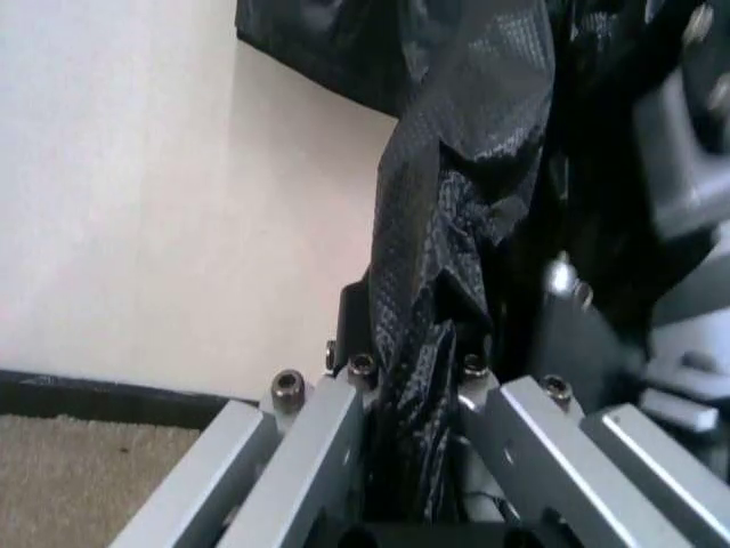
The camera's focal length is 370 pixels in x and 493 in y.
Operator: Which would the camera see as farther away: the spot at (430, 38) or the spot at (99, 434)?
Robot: The spot at (99, 434).
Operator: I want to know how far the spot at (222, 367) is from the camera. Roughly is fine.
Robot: 19 inches.
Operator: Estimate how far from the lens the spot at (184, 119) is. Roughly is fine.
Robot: 13 inches.
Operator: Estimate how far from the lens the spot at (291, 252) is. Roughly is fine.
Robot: 16 inches.
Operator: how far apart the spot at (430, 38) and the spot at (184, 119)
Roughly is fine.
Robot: 9 inches.
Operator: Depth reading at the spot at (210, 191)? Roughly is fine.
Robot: 14 inches.
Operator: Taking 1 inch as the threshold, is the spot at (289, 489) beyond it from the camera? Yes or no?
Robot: Yes.
